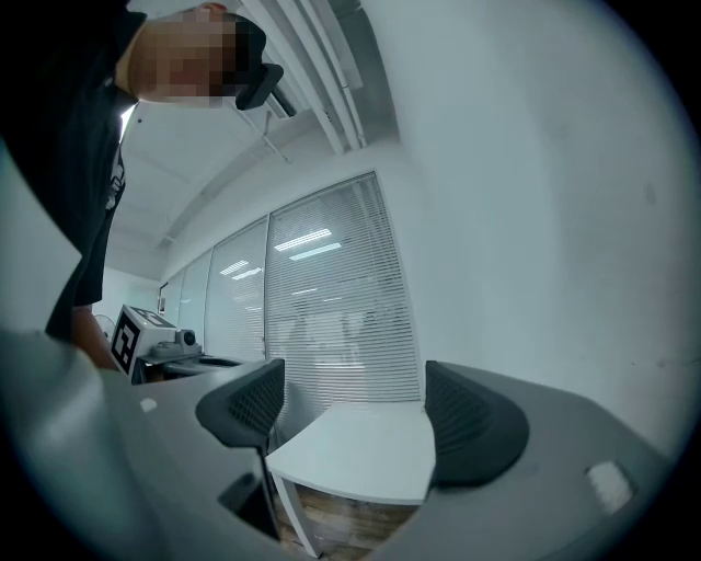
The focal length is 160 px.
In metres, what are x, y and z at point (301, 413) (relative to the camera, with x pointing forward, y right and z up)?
(0.977, -0.357, -0.972)

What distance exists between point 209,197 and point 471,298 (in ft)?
12.65

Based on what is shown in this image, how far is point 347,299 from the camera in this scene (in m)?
1.08

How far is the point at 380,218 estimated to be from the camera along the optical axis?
1144 mm

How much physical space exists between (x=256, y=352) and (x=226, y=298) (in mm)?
740

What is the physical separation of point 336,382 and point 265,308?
823mm

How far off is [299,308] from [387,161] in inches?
55.87

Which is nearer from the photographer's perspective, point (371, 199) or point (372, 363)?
point (372, 363)

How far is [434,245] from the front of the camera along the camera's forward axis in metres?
0.98

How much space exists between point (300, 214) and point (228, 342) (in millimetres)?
1448

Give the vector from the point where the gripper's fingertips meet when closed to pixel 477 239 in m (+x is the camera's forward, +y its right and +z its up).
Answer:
(0.464, 0.521, 0.216)

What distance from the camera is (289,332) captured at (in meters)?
1.16

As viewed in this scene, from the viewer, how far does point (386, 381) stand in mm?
878

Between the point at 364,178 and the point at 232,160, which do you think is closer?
the point at 364,178

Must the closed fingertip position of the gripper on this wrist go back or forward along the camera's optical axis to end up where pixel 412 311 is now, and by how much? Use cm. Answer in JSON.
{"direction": "forward", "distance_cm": 82.6}

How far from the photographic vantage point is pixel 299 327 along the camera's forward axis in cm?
114.4

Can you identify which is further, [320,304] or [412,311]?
[320,304]

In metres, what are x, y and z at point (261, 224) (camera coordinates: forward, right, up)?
(1.578, -0.952, 0.586)

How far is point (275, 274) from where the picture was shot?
1.34 m

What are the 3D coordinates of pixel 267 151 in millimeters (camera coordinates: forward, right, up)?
(1843, -1174, 1801)

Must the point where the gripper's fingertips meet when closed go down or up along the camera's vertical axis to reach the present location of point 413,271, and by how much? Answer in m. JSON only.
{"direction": "up", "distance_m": 0.104}

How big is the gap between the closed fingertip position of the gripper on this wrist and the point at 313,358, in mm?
1094

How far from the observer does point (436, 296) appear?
0.91 meters

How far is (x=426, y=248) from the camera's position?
99.2 cm

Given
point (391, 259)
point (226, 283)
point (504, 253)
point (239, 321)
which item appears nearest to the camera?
point (504, 253)

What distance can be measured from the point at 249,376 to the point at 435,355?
3.316 feet

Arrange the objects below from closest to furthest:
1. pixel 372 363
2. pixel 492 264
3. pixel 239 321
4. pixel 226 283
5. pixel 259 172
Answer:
pixel 492 264, pixel 372 363, pixel 239 321, pixel 226 283, pixel 259 172
